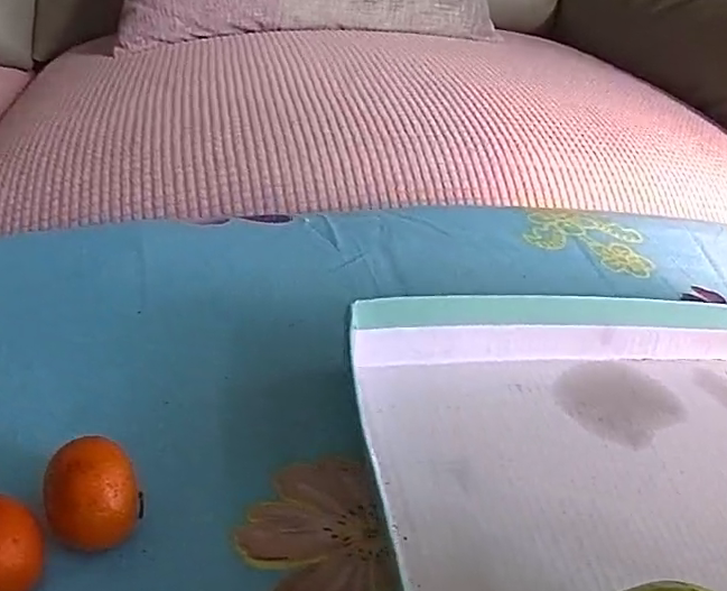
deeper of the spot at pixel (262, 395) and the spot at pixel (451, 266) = the spot at pixel (451, 266)
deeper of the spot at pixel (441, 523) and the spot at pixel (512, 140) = the spot at pixel (512, 140)
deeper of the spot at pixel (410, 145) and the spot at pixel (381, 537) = the spot at pixel (410, 145)
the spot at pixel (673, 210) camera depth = 19 inches
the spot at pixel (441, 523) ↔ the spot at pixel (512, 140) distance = 14 inches
